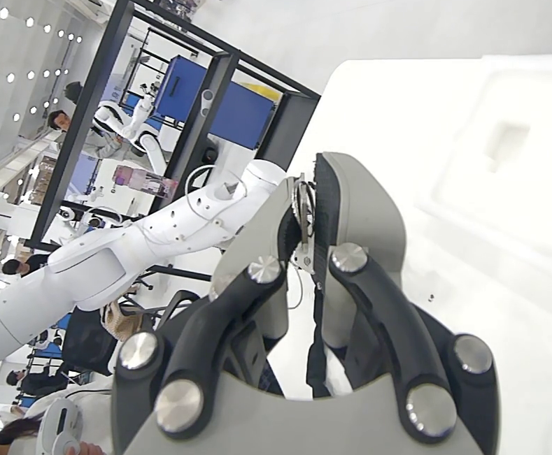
Of the two, the key near [301, 199] and pixel [131, 351], which is closest to the camera?
A: the key near [301, 199] B: pixel [131, 351]
-> B
Tell me how far into the scene pixel [22, 17] sits, measured from the camera.
A: 280 inches B: 429 inches C: 182 inches D: 658 inches
-> C
What depth would a depth sensor at the camera report for pixel [239, 273]?
A: 4 inches B: 2 inches
-> A
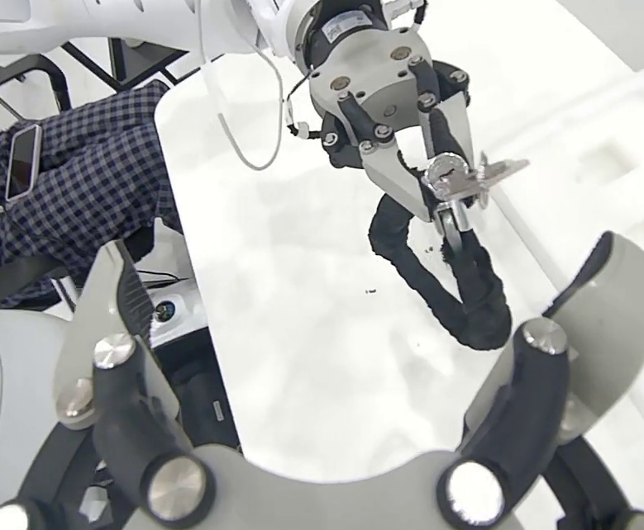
Of the two, pixel [126, 390] and the lock near [447, 181], which is closest to the camera?
A: pixel [126, 390] B: the lock near [447, 181]
-> A
Tell me how far into the scene pixel [632, 163] sits, measured from the camera.
A: 7 inches B: 29 inches C: 15 inches
-> C
What depth would a depth sensor at the camera report for pixel [642, 146]?
A: 21 inches B: 45 inches C: 14 inches D: 31 inches
-> C
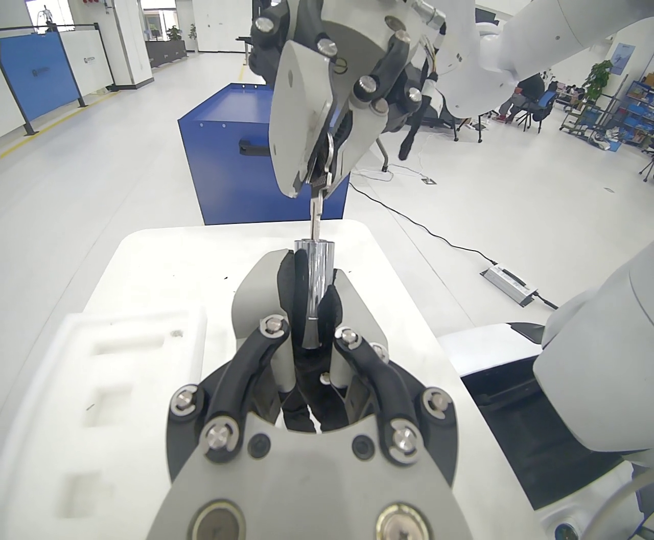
Of the two, pixel [157, 211] and pixel [239, 240], which is closest to the camera?
A: pixel [157, 211] B: pixel [239, 240]
-> B
Tell me how far into the scene the white foam tray near [128, 338] sits, measured from the camera.
A: 26 inches B: 14 inches
-> B
What depth would a depth sensor at the camera report for the blue cabinet near [244, 150]?
A: 35 inches B: 55 inches C: 14 inches D: 22 inches
-> D
